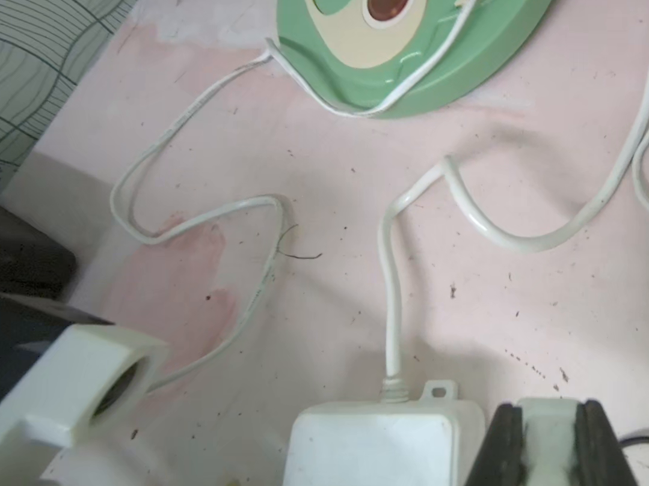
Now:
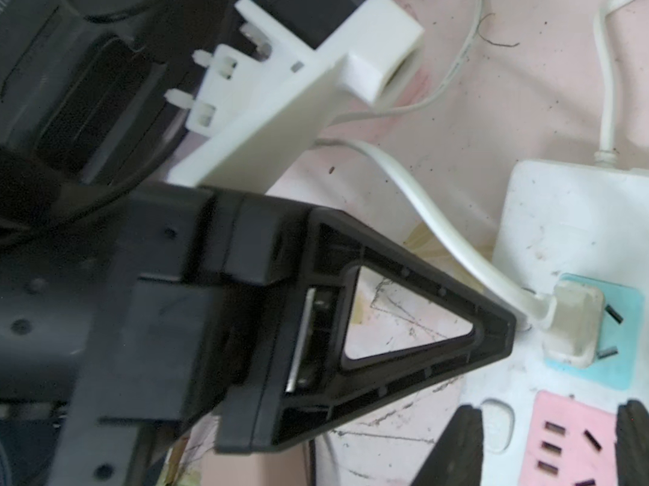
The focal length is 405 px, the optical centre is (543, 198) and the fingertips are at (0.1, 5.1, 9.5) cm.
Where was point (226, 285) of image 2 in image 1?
out of view
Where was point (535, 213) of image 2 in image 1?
[314, 478]
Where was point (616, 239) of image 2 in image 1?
out of view
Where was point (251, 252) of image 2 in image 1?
out of view
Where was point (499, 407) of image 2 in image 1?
out of view
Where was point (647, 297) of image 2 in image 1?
out of view
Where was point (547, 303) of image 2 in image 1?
out of view
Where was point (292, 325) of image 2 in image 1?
out of view
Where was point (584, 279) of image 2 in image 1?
out of view
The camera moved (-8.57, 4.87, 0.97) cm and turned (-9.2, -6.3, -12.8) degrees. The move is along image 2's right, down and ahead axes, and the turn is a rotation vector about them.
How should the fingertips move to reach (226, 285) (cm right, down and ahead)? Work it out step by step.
Match in image 1: out of view, so can't triangulate
Estimated depth ≈ 10.1 cm
Right of the camera ≈ -7.9 cm
Down from the camera ≈ 2.0 cm
From the fingertips = (right, down, depth) - fingertips = (-7.9, 2.0, 10.1) - (0.1, 5.1, 9.5) = (-8.0, -3.1, 0.6) cm
If I closed now, would that point be between the fingertips? no
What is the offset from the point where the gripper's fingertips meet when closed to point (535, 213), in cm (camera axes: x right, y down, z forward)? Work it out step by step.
Match in image 1: (314, 478)
Lens distortion: small
Corrected for the turn = (314, 478) rotated by (9.2, 6.3, 12.8) degrees = (343, 335)
Parallax in x = 343 - 535 = -192 px
Pixels from centre = 343 - 543 = -200 px
Depth = (focal length * move right - pixels from centre * move ahead) / parallax = (405 * (-8.57) - (-200) * 0.97) / (-192) = (-3470.85 - (-194)) / (-192) = -3276.85 / (-192) = 17.1 cm
Right of the camera = (x - centre x) * depth / focal length = (535 - 543) * 17.1 / 405 = -0.3 cm
Down from the camera = (y - centre y) * depth / focal length = (213 - 198) * 17.1 / 405 = 0.6 cm
From the fingertips = (right, down, depth) - fingertips = (-0.3, 0.6, 17.1) - (0.1, 5.1, 9.5) = (-0.4, -4.5, 7.6) cm
If I closed now, would that point be between the fingertips? no
